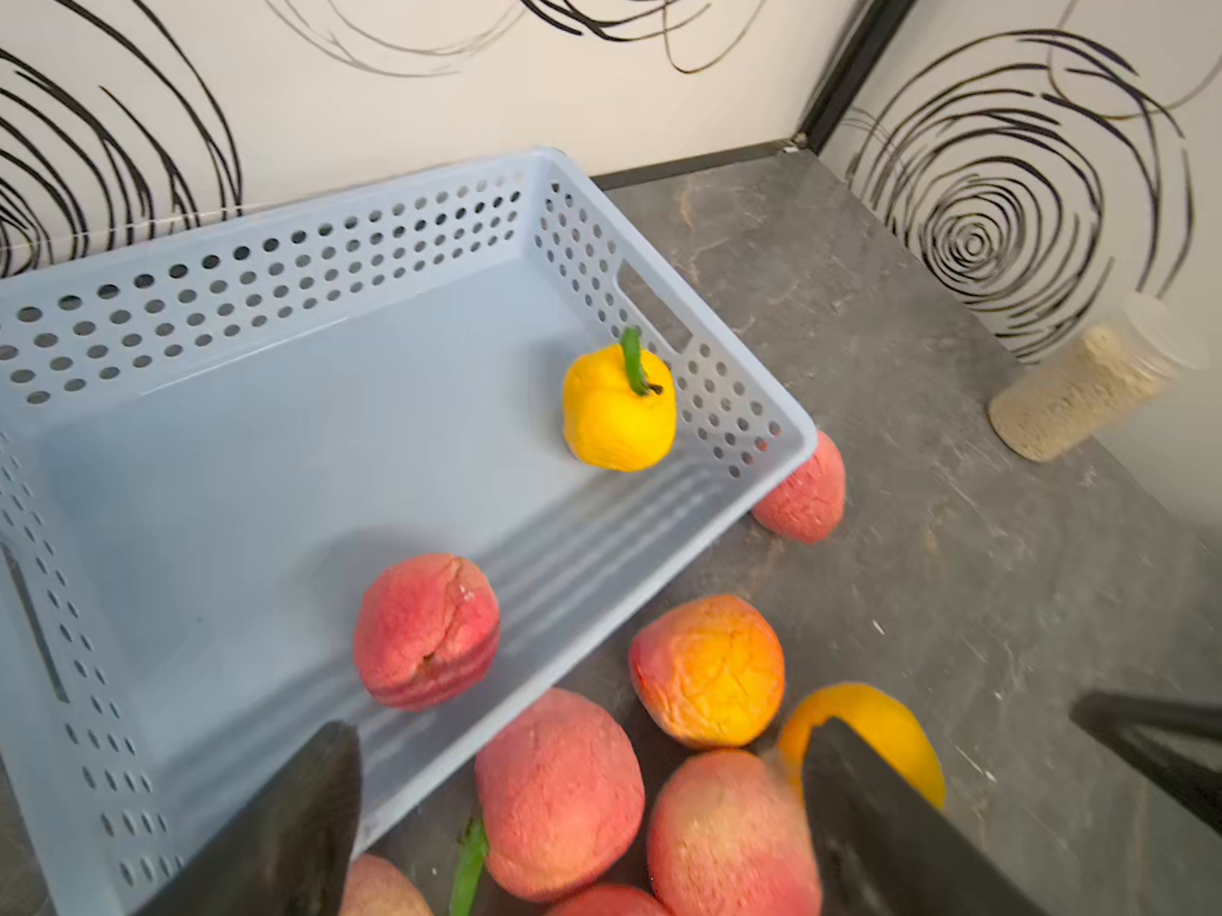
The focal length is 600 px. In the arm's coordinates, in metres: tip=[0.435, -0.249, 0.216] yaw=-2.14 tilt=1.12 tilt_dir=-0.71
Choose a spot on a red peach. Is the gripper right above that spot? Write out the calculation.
Red peach: pixel (429, 618)
Spot straight below the gripper: (450, 827)
Error right in the image ≈ -0.023 m
Error up in the image ≈ 0.065 m
Image right, in the arm's axes = (cos(yaw), sin(yaw)) = (cos(-2.14), sin(-2.14)) = (-0.539, -0.842)
Image up, in the arm's axes = (-sin(yaw), cos(yaw)) = (0.842, -0.539)
Move = error right × image right + error up × image up = -0.023 × (-0.539, -0.842) + 0.065 × (0.842, -0.539) = (0.067, -0.016) m
Goal = tip + move = (0.435, -0.249) + (0.067, -0.016) = (0.502, -0.265) m
Length of the move = √(0.067² + (-0.016)²) = 0.069 m
Lined up (within 0.02 m)? 0.069 ≥ 0.02, so no
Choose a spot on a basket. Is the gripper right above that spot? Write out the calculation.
Basket: pixel (198, 423)
Spot straight below the gripper: (450, 827)
Error right in the image ≈ -0.154 m
Error up in the image ≈ 0.166 m
Image right, in the arm's axes = (cos(yaw), sin(yaw)) = (cos(-2.14), sin(-2.14)) = (-0.539, -0.842)
Image up, in the arm's axes = (-sin(yaw), cos(yaw)) = (0.842, -0.539)
Move = error right × image right + error up × image up = -0.154 × (-0.539, -0.842) + 0.166 × (0.842, -0.539) = (0.223, 0.040) m
Goal = tip + move = (0.435, -0.249) + (0.223, 0.040) = (0.658, -0.209) m
Length of the move = √(0.223² + 0.040²) = 0.227 m
Lined up (within 0.02 m)? 0.227 ≥ 0.02, so no
